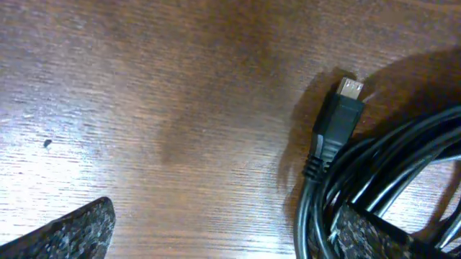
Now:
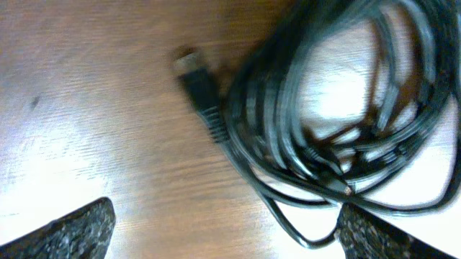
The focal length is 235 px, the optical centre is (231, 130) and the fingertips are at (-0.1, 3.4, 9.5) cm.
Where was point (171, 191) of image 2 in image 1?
[153, 257]
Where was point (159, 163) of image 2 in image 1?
[151, 227]
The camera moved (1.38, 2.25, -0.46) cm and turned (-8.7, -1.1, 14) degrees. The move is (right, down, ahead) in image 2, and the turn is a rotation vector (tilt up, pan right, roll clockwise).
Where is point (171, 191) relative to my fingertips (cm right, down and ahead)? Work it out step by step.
In image 1: (153, 257)
Lens distortion: small
Without the rotation = (153, 257) rotated by (8.7, 1.1, -14) degrees = (190, 227)
Disparity in y = 227 − 191 = 36 px
Pixels from centre = 227 − 130 = 97 px
Depth = (focal length × move down − pixels from centre × move ahead) ÷ disparity = (235 × 2.25 − 97 × (-0.46)) ÷ 36 = (528.75 − (-44.62)) ÷ 36 = 573.37 ÷ 36 = 15.9 cm
Right of the camera = (x − centre x) × depth ÷ focal length = (171 − 231) × 15.9 ÷ 235 = -4.1 cm
Down from the camera = (y − centre y) × depth ÷ focal length = (191 − 130) × 15.9 ÷ 235 = 4.1 cm
Offset = (right, down, depth) − fingertips = (-4.1, 4.1, 15.9) − (-0.1, 3.4, 9.5) = (-4.0, 0.7, 6.4) cm
If I closed now, would that point be between the fingertips? no
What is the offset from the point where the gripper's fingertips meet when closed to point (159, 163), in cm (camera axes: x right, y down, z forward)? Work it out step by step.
In image 1: (151, 227)
Lens distortion: small
Without the rotation = (151, 227) rotated by (8.7, 1.1, -14) degrees = (180, 202)
Disparity in y = 202 − 163 = 39 px
Pixels from centre = 202 − 130 = 72 px
Depth = (focal length × move down − pixels from centre × move ahead) ÷ disparity = (235 × 2.25 − 72 × (-0.46)) ÷ 39 = (528.75 − (-33.12)) ÷ 39 = 561.87 ÷ 39 = 14.4 cm
Right of the camera = (x − centre x) × depth ÷ focal length = (159 − 231) × 14.4 ÷ 235 = -4.4 cm
Down from the camera = (y − centre y) × depth ÷ focal length = (163 − 130) × 14.4 ÷ 235 = 2.0 cm
Offset = (right, down, depth) − fingertips = (-4.4, 2.0, 14.4) − (-0.1, 3.4, 9.5) = (-4.3, -1.4, 4.9) cm
If I closed now, would that point be between the fingertips? no
